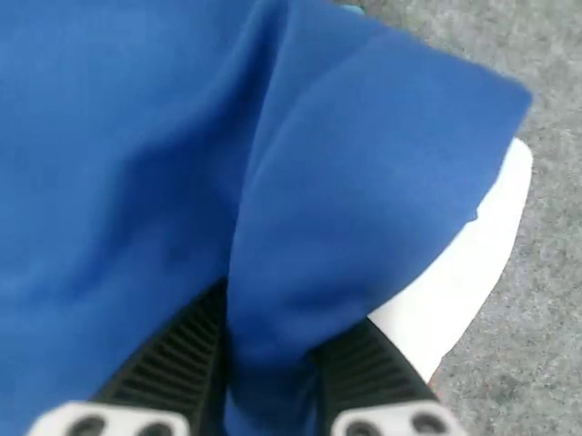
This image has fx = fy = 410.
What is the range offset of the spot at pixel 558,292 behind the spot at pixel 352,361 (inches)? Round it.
About 3 in.
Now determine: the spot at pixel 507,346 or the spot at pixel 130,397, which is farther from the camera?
I'd go with the spot at pixel 507,346.
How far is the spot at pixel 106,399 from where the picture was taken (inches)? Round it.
The depth is 3 in.
